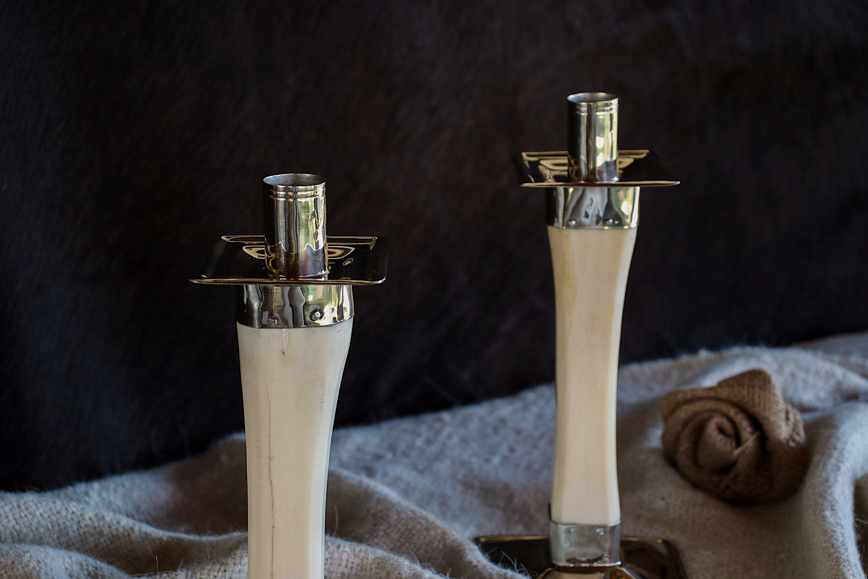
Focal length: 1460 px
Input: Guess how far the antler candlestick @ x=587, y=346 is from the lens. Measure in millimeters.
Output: 623
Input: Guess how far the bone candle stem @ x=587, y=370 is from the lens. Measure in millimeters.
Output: 627
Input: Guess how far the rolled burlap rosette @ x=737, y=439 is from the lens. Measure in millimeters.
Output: 719
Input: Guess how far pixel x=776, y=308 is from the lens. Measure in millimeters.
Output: 958
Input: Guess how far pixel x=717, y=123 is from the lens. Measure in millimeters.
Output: 891
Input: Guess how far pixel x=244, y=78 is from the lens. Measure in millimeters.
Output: 743
